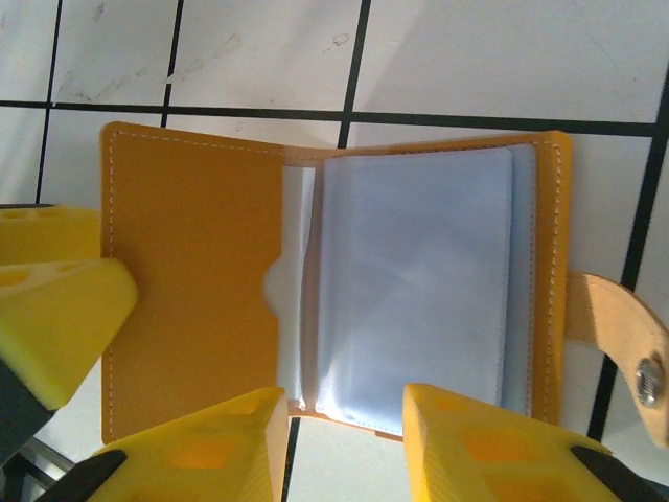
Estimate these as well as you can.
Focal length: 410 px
What distance is there between the tan-orange wallet near <200, 272> and point <427, 335>?

7.7 cm

Let me know the depth of the tan-orange wallet near <200, 272>.

13.4 cm

How far would I have to move to get from point <346, 310> to point <581, 254> in a straight line?

7.7 cm

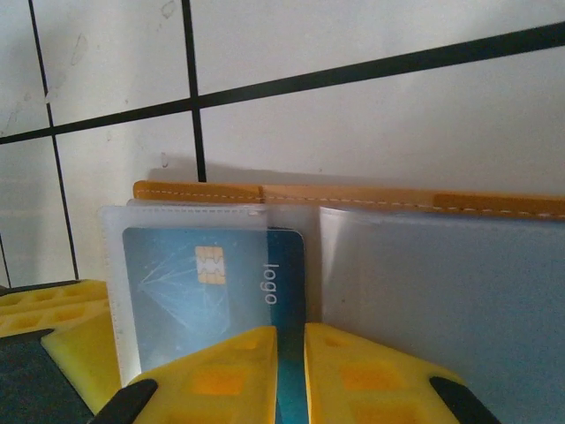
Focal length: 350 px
What distance is there between the blue credit card near <204, 292> and point <131, 237>?

2.7 cm

Let me know the depth of the blue credit card near <204, 292>.

9.8 cm

How far would I have to move to get from point <549, 184> to point <518, 42> in a straight line?

2.7 cm

